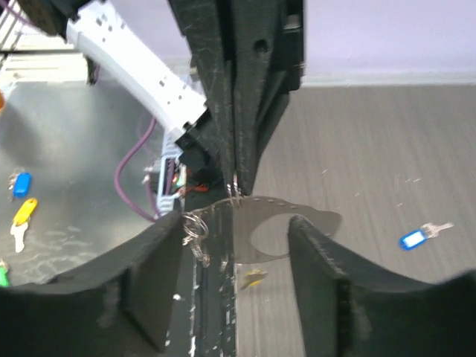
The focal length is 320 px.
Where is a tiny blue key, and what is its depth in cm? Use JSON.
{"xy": [24, 178], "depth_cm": 56.1}
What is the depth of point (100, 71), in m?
0.712
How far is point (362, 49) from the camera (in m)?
0.725
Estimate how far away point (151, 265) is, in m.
0.095
